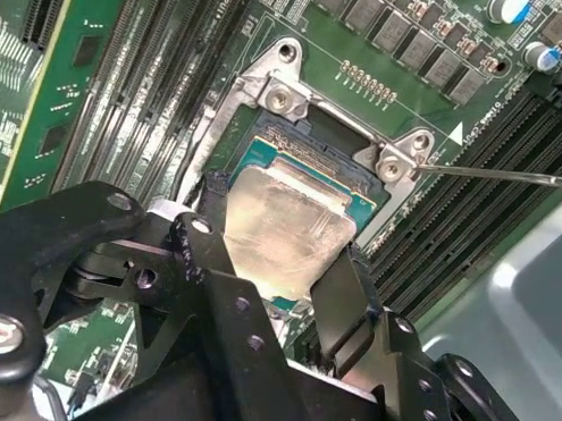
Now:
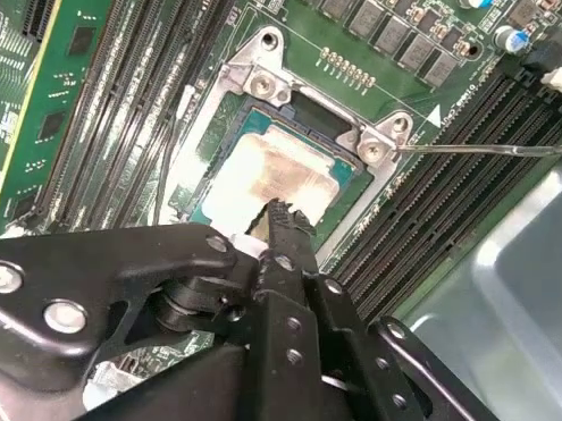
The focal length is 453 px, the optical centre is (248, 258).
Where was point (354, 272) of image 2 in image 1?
hidden
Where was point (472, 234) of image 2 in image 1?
[490, 254]
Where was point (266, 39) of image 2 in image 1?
[283, 50]
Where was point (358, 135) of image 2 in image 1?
[376, 152]
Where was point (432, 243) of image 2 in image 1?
[448, 263]
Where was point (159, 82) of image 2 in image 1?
[168, 93]
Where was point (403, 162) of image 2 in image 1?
[422, 181]
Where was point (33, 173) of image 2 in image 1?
[32, 188]
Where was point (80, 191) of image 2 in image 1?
hidden
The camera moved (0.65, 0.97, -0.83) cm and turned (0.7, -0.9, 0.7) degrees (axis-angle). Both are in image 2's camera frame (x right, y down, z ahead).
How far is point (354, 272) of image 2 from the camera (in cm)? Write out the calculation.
Same point in image 1: hidden, so can't triangulate
Estimated depth ~ 19.9 cm
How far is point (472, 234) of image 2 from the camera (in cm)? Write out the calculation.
Same point in image 1: (490, 254)
Lens distortion: small
Without the rotation = (490, 254) rotated by (-0.7, 0.9, -0.7) degrees = (499, 256)
Shift in x = 499 - 472 = 27 px
Pixels from centre = 499 - 248 = 251 px
Depth = (focal length * move right - pixels from centre * move ahead) / shift = (453 * 0.65 - 251 * (-0.83)) / 27 = (294.45 - (-208.33)) / 27 = 502.78 / 27 = 18.6 cm
